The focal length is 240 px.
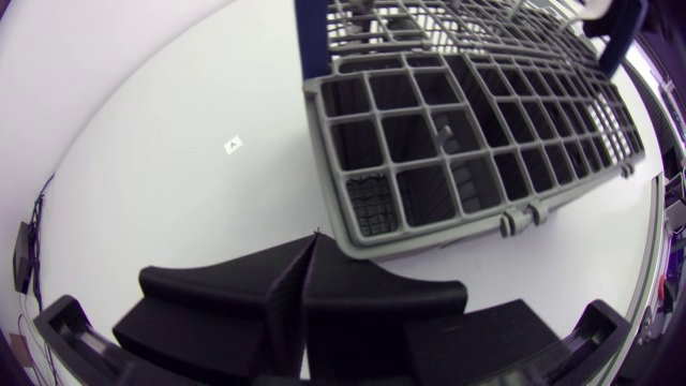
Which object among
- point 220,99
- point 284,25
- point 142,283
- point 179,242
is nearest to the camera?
point 142,283

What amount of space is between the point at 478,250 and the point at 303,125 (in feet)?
0.63

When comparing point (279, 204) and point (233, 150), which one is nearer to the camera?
point (279, 204)

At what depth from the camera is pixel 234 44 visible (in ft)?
1.03

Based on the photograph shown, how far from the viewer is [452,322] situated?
3.5 centimetres

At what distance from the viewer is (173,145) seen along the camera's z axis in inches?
9.60

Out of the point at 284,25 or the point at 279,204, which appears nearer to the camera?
the point at 279,204

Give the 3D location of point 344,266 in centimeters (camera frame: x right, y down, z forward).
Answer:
(0.3, 2.6, 6.6)

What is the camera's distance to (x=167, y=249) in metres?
0.19

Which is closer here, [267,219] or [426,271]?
[426,271]

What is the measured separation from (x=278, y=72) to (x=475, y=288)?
299 mm

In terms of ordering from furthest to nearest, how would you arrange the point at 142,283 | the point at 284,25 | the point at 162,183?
1. the point at 284,25
2. the point at 162,183
3. the point at 142,283

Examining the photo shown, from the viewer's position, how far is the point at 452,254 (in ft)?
0.54

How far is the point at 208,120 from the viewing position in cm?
25.1

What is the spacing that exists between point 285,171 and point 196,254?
0.11 metres

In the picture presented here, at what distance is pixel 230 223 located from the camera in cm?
19.6

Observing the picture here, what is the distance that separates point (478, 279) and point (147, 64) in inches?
24.25

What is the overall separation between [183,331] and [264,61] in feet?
1.02

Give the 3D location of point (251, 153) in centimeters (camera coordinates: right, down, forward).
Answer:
(-7.8, -2.0, 22.3)

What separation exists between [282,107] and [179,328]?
0.765 ft

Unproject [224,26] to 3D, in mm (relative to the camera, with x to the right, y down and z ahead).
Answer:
(-197, -270, 350)

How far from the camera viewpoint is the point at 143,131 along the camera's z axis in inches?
10.46

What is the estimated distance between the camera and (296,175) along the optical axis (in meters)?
0.21
